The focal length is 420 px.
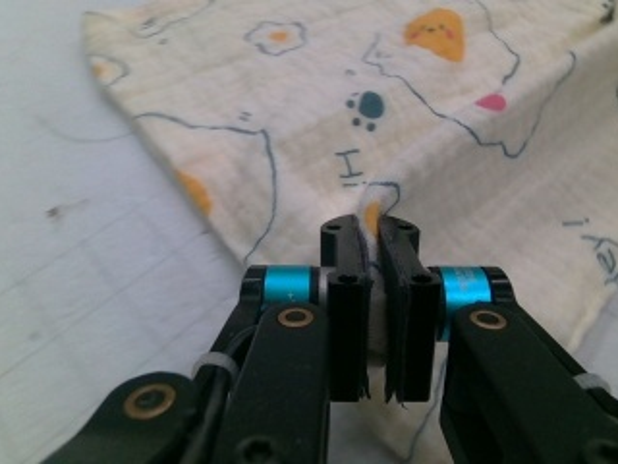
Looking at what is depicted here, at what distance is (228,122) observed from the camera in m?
0.167

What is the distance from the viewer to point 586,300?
0.333ft

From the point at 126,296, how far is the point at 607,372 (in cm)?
13.4

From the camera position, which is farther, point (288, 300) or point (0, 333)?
point (0, 333)

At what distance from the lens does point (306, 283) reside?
0.083 m

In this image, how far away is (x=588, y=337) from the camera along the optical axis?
0.104 metres

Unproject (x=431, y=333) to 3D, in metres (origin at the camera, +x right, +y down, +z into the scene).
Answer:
(0.022, 0.018, 0.076)

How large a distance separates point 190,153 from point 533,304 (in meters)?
0.123

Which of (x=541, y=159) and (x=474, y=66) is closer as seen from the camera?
(x=541, y=159)

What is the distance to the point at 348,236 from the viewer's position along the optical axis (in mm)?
93

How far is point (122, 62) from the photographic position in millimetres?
191

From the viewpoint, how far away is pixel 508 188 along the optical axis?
0.417 ft

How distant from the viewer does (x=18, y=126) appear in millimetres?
166

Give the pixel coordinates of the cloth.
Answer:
[454, 107]

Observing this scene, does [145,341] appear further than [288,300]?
Yes

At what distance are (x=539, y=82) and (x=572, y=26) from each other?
0.312 feet

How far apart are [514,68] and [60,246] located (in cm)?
19.3

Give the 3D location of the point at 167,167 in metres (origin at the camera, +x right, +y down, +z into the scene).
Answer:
(-0.051, -0.024, 0.153)
